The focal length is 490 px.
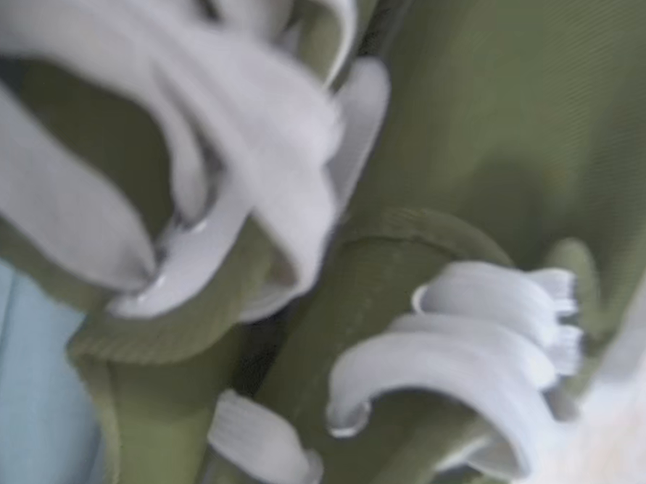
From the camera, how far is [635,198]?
0.116 metres

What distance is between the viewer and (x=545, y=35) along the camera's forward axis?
109 millimetres

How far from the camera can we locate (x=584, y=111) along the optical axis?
0.373 feet

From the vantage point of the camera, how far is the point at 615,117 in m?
0.115

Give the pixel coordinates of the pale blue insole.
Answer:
(11,393)

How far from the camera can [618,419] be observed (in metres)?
0.233

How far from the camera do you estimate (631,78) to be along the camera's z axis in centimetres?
11.5
